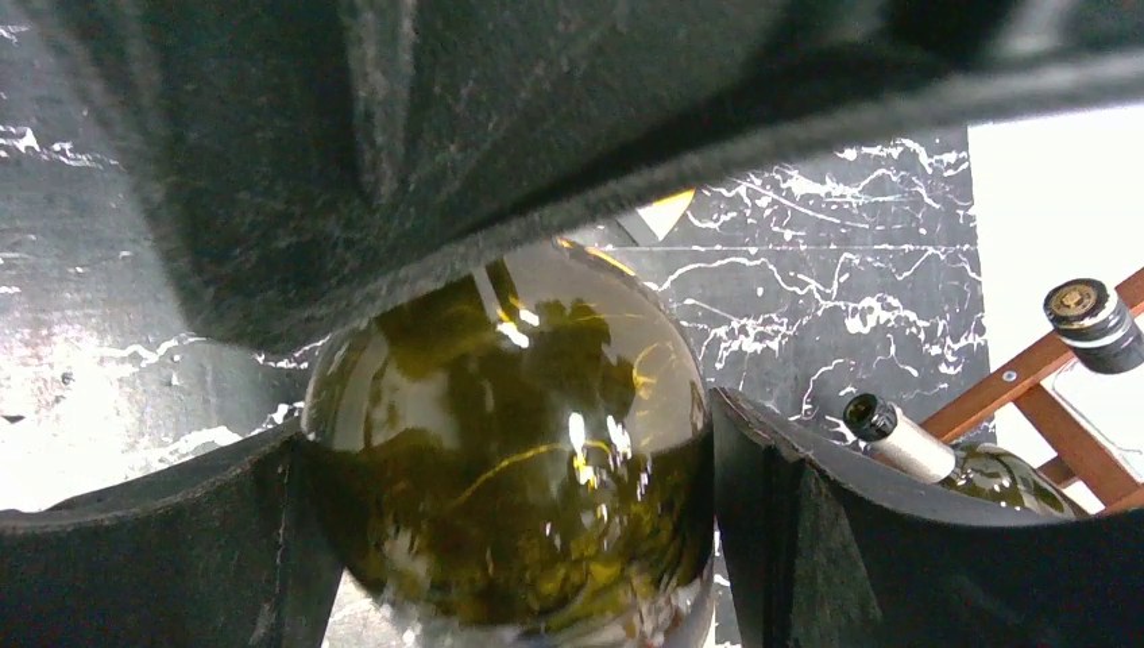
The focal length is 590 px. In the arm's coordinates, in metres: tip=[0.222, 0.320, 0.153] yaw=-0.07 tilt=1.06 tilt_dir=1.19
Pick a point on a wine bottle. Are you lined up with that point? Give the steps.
Wine bottle: at (1106, 324)
Going straight down, the gripper lands at: (542, 399)
Error right in the image ≈ 0.295 m
Error up in the image ≈ 0.032 m
Image right, in the arm's axes = (cos(yaw), sin(yaw)) = (cos(-0.07), sin(-0.07)) = (0.998, -0.070)
Image up, in the arm's axes = (-sin(yaw), cos(yaw)) = (0.070, 0.998)
Move = error right * image right + error up * image up = 0.295 * (0.998, -0.070) + 0.032 * (0.070, 0.998) = (0.297, 0.011) m
Goal = tip + move = (0.222, 0.320) + (0.297, 0.011) = (0.519, 0.331) m
Length of the move = sqrt(0.297^2 + 0.011^2) = 0.297 m
Lined up (within 0.02 m)? 0.297 >= 0.02, so no
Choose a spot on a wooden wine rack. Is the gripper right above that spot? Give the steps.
Wooden wine rack: at (1082, 462)
Going straight down, the gripper lands at: (542, 399)
Error right in the image ≈ 0.335 m
Error up in the image ≈ -0.039 m
Image right, in the arm's axes = (cos(yaw), sin(yaw)) = (cos(-0.07), sin(-0.07)) = (0.998, -0.070)
Image up, in the arm's axes = (-sin(yaw), cos(yaw)) = (0.070, 0.998)
Move = error right * image right + error up * image up = 0.335 * (0.998, -0.070) + (-0.039) * (0.070, 0.998) = (0.332, -0.062) m
Goal = tip + move = (0.222, 0.320) + (0.332, -0.062) = (0.554, 0.258) m
Length of the move = sqrt(0.332^2 + (-0.062)^2) = 0.338 m
Lined up (within 0.02 m)? 0.338 >= 0.02, so no
